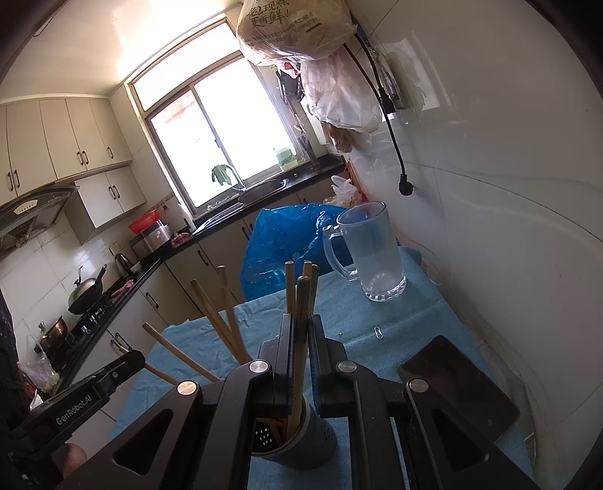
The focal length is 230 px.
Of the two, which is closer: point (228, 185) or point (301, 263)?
point (301, 263)

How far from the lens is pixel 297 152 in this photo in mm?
1778

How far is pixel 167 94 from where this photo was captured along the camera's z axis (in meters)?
1.490

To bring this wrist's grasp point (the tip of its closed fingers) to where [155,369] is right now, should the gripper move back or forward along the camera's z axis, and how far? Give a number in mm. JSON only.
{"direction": "forward", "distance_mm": 30}

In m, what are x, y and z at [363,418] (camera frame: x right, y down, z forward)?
(0.019, 0.045, 0.053)

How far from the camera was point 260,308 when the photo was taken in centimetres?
50.6

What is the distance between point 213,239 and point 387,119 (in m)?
1.305

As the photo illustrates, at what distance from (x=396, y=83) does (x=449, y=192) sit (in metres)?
0.229

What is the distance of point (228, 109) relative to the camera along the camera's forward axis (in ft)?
5.303

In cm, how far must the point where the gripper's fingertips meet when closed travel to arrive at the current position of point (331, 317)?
27.6

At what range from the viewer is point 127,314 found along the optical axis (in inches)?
41.40

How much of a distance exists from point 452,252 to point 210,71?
2.227 metres

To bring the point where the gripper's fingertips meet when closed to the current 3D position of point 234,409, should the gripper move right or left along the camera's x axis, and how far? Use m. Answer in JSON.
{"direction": "left", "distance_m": 0.020}

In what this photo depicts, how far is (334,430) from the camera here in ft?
0.711

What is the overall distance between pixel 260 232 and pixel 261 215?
0.190ft

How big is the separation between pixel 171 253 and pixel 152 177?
87.8cm

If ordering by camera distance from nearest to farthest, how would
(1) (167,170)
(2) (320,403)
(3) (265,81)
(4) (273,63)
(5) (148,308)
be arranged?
(2) (320,403) → (4) (273,63) → (5) (148,308) → (3) (265,81) → (1) (167,170)

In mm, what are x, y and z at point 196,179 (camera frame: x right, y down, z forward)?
(-940, -755, 1916)

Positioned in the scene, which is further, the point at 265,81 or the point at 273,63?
the point at 265,81

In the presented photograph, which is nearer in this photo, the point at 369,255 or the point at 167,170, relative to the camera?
the point at 369,255

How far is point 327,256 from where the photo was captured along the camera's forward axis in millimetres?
400

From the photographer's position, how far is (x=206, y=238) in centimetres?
146.6

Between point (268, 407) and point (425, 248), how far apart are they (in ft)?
2.166

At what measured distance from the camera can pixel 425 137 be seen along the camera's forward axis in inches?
13.36

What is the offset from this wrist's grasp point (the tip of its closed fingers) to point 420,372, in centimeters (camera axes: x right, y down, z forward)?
(14.6, 9.7, 9.6)

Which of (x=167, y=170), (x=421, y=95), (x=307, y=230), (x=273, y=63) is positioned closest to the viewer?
(x=421, y=95)

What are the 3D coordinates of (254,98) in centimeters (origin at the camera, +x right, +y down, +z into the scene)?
(-35.5, -136.6, 157.7)
